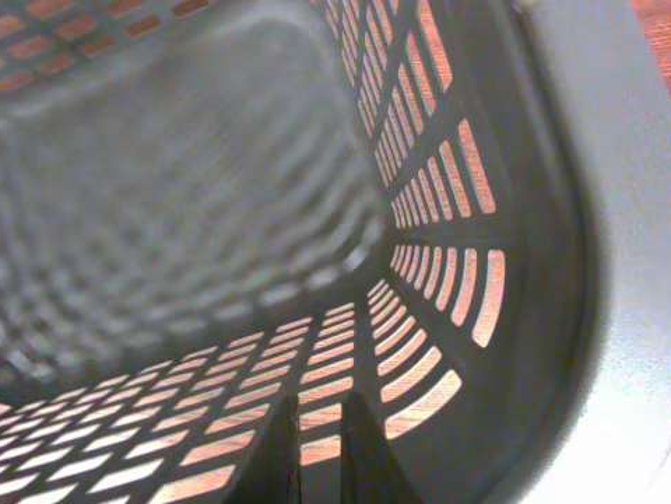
Which is further into the scene, the surface at (76, 280) or the surface at (569, 340)?
That's the surface at (76, 280).
Taking depth into account, what's the distance between the surface at (492, 478) and the surface at (76, 280)?
That's roughly 0.355 m.
What's the distance to the surface at (134, 297) from the camera position?
Somewhere near 0.349 m.
Depth check: is the surface at (55, 374) in front of the surface at (492, 478) from the camera's point of view? Return a boolean.
false
what is distance of the surface at (77, 289) to the camera
0.353 m or so.
I need to know if the surface at (661, 35) is closer than 0.14 m to the camera. Return a boolean.
false
Straight-line distance, the surface at (134, 297) to the surface at (661, 35)?
It's about 0.441 m.
Distance from the surface at (55, 374) to the surface at (569, 340)?
It comes to 0.391 m.
